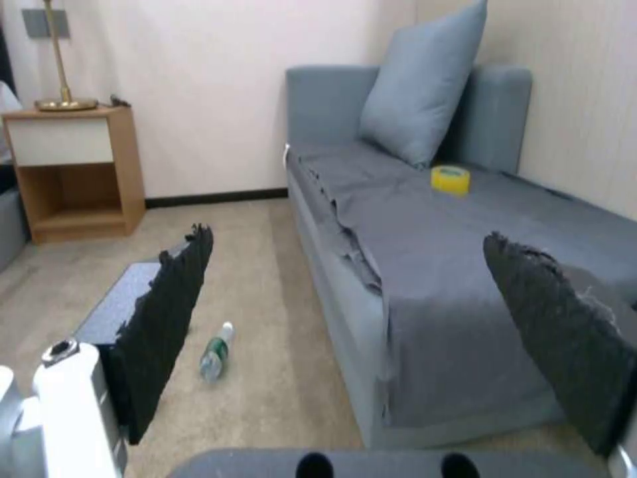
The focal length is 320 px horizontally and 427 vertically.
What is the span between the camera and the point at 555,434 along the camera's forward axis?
2.308 ft

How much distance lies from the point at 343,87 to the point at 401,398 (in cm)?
145.1

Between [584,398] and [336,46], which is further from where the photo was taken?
[336,46]

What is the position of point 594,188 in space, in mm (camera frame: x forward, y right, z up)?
(931, 799, 113)

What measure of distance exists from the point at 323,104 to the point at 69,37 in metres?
1.279

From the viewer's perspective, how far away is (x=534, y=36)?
1116 millimetres

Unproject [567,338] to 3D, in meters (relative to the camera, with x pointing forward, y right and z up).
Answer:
(0.080, 0.062, -0.018)

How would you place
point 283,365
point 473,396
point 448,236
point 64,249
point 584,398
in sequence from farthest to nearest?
1. point 64,249
2. point 283,365
3. point 448,236
4. point 473,396
5. point 584,398

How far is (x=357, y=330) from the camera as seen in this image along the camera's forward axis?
60.6 centimetres

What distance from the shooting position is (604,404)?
0.230 ft

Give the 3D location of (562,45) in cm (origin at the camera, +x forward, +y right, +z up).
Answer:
(101.4, 77.0, 46.3)

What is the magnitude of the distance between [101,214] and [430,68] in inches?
62.85

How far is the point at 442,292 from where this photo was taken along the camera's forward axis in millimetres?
557

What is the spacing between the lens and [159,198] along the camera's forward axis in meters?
1.856

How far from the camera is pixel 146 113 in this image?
5.684 feet

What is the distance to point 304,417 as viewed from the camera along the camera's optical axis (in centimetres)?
77.5

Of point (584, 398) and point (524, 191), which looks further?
point (524, 191)

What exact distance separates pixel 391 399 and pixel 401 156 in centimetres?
90.6

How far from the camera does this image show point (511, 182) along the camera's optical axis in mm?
1067

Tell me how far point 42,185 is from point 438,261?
1.787 metres

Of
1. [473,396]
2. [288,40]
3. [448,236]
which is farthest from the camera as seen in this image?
[288,40]

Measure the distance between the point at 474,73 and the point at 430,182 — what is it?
430 mm

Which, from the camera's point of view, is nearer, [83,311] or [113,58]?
[83,311]
